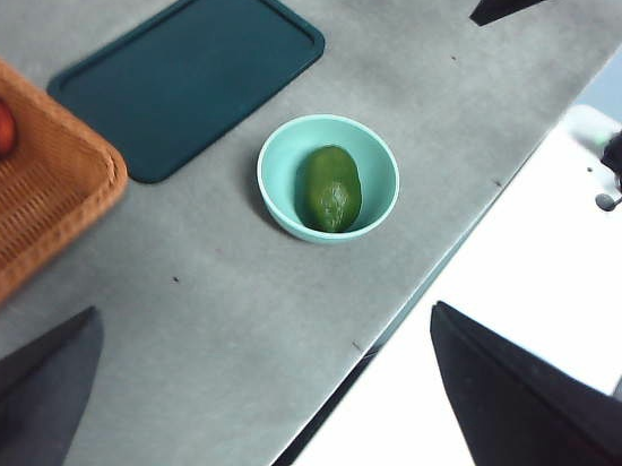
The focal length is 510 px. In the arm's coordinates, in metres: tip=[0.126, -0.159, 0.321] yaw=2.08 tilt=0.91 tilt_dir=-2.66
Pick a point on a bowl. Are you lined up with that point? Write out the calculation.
Bowl: pixel (286, 156)
Going straight down, the gripper lands at: (257, 449)
Error right in the picture ≈ 0.026 m
Error up in the picture ≈ 0.237 m
Picture right, in the arm's axes = (cos(yaw), sin(yaw)) = (cos(2.08), sin(2.08)) = (-0.487, 0.873)
Picture up, in the arm's axes = (-sin(yaw), cos(yaw)) = (-0.873, -0.487)
Move = error right × picture right + error up × picture up = 0.026 × (-0.487, 0.873) + 0.237 × (-0.873, -0.487) = (-0.220, -0.093) m
Target = tip + move = (0.126, -0.159) + (-0.220, -0.093) = (-0.094, -0.252) m
Length of the move = √((-0.220)² + (-0.093)²) = 0.239 m
Lined up (within 0.02 m)? 0.239 ≥ 0.02, so no
